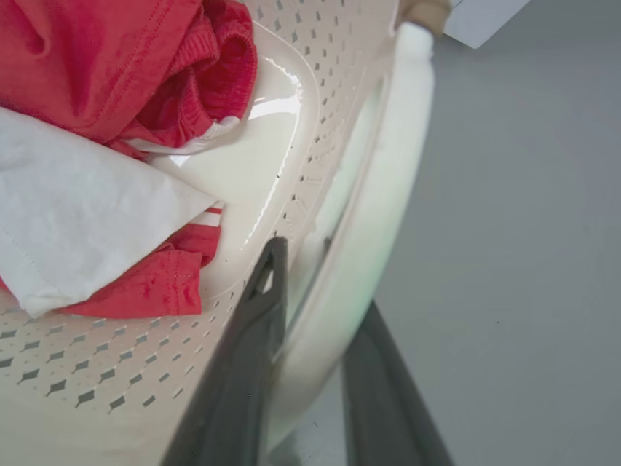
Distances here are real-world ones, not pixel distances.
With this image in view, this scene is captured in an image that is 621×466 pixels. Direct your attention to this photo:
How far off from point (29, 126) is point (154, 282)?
0.11m

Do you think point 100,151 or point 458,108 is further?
point 458,108

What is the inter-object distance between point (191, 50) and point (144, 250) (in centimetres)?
12.8

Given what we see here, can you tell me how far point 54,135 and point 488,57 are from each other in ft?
1.61

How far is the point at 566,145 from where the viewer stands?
1.510 feet

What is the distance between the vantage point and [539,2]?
1.541 ft

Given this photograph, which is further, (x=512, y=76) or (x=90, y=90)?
(x=512, y=76)

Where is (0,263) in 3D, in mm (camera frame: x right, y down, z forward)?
(-179, 18, 196)

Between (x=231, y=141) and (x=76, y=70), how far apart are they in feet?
0.34

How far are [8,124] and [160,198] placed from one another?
0.295ft

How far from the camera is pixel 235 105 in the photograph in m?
0.24

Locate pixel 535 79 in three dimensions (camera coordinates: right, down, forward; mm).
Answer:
(292, -200, 465)

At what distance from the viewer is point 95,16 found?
19.7 cm

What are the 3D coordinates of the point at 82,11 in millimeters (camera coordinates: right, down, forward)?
(-132, -128, 195)

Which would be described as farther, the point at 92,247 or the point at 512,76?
the point at 512,76

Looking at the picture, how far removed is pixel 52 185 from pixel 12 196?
0.02 meters

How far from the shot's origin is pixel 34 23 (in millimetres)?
185

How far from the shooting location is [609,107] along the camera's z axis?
1.541 feet

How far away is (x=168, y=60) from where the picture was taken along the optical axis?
0.21 metres

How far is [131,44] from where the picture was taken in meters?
0.20

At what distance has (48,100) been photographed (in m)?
0.20
